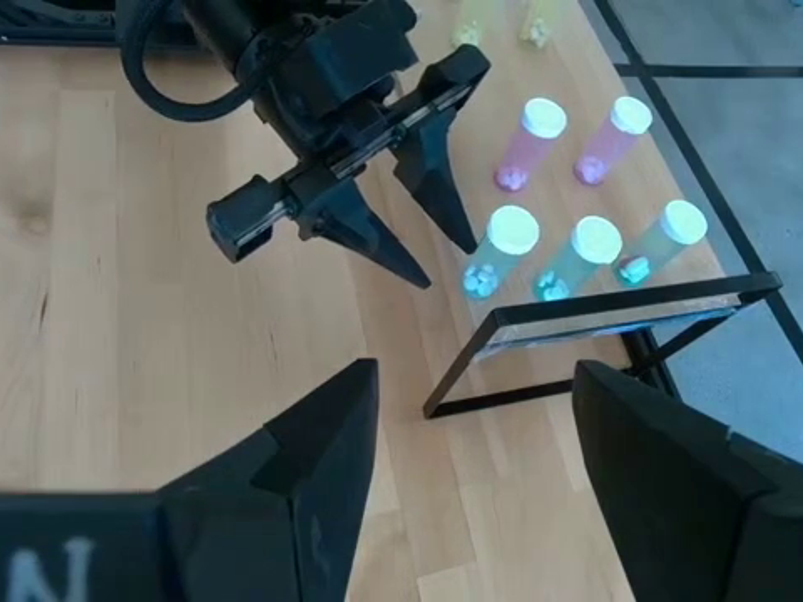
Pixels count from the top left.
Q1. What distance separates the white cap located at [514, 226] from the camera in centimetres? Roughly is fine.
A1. 28 cm or so.

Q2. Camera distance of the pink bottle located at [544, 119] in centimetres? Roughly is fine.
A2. Close to 32 cm.

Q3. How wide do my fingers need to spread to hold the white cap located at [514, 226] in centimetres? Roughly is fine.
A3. It's about 3 cm across.

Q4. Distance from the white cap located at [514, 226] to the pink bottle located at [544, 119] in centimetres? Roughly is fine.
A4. 9 cm or so.

